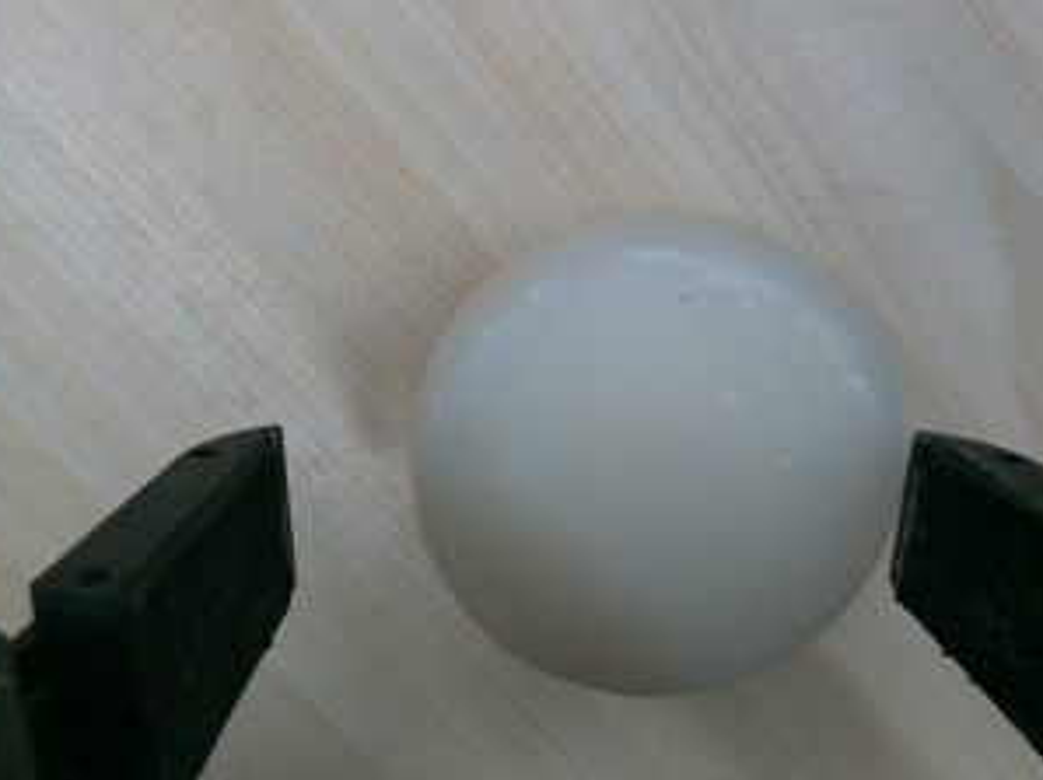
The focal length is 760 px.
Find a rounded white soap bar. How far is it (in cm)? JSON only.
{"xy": [663, 449], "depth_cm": 9.6}
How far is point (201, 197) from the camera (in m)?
0.12
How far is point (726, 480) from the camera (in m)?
0.10
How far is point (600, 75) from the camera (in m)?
0.12
